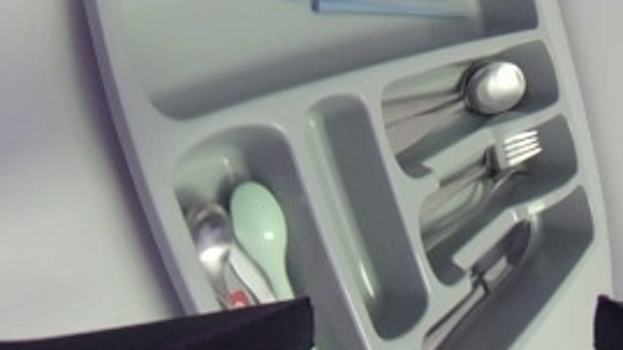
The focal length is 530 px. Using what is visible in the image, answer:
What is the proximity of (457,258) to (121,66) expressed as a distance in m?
0.233

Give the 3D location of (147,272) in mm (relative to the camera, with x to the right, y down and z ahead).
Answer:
(-73, 41, 220)

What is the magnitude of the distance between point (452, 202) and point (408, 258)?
10.3 cm

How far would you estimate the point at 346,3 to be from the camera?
0.320 metres

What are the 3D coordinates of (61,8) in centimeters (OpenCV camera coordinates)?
(-11.4, -7.0, 20.6)

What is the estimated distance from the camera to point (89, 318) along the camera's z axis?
19.9 cm

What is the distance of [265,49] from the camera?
278mm

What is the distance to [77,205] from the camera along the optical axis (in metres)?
0.204

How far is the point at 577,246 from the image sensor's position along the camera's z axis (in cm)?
40.7

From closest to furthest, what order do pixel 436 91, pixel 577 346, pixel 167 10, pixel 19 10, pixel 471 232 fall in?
pixel 19 10
pixel 167 10
pixel 471 232
pixel 436 91
pixel 577 346

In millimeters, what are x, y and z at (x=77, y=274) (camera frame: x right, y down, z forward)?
(-98, 39, 199)

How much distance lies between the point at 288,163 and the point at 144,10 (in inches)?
3.91

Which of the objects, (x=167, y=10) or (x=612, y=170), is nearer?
(x=167, y=10)

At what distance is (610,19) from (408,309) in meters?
0.504

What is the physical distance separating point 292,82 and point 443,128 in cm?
13.5

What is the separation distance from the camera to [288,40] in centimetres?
29.0

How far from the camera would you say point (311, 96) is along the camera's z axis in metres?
0.240

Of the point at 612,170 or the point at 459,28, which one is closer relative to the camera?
the point at 459,28

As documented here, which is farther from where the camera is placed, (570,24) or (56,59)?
(570,24)

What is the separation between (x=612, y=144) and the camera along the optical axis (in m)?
0.597

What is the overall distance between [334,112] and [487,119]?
181 millimetres

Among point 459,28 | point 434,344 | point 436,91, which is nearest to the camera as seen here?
point 434,344

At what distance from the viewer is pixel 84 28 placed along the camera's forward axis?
21.3cm
